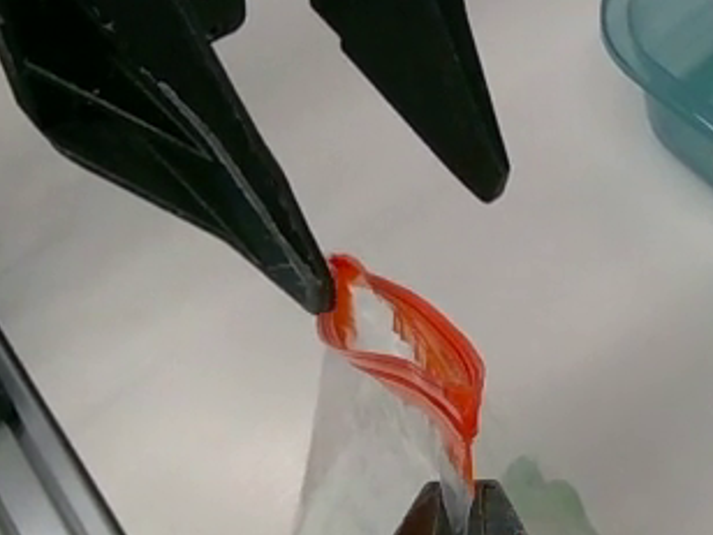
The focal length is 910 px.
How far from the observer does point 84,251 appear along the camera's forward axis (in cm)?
60.2

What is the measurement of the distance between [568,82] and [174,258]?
27.4 centimetres

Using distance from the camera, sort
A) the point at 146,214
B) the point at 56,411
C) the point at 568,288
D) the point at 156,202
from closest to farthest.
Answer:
the point at 156,202 → the point at 568,288 → the point at 56,411 → the point at 146,214

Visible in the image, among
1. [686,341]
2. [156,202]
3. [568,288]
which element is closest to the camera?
[156,202]

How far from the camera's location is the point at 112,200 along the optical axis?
2.047 ft

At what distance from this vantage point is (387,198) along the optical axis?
22.44 inches

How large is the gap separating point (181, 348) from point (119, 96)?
35.1 cm

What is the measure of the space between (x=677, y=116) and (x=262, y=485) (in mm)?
289

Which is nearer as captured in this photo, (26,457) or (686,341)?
(686,341)

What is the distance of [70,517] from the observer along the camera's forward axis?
1.626 ft

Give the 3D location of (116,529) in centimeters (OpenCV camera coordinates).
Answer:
(-12.6, 13.9, 48.7)

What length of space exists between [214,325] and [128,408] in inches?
2.64

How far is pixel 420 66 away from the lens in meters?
0.22

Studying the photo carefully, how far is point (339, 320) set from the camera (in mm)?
194

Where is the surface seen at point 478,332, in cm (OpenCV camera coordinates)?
(6.7, 3.6, 49.9)

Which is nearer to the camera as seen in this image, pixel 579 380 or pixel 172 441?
pixel 579 380

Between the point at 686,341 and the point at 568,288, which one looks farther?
the point at 568,288

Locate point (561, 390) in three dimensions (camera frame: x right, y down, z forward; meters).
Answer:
(0.108, 0.064, 0.466)

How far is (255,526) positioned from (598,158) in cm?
29.5

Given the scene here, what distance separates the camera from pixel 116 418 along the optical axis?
524 mm

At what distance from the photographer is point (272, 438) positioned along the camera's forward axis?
492 millimetres

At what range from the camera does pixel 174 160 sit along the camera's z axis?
8.21 inches

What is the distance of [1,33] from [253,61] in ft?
1.59
